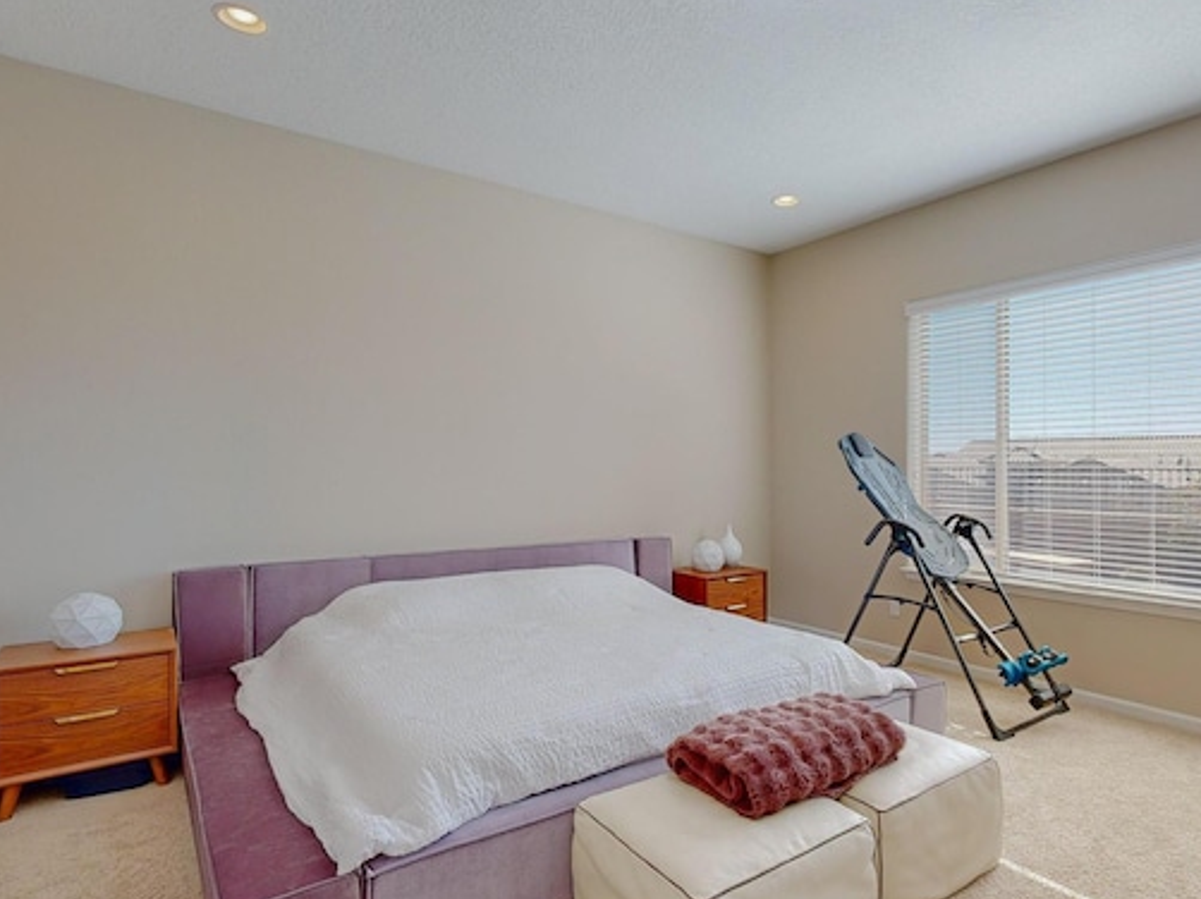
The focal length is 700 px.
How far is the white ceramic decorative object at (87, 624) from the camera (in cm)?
249.1
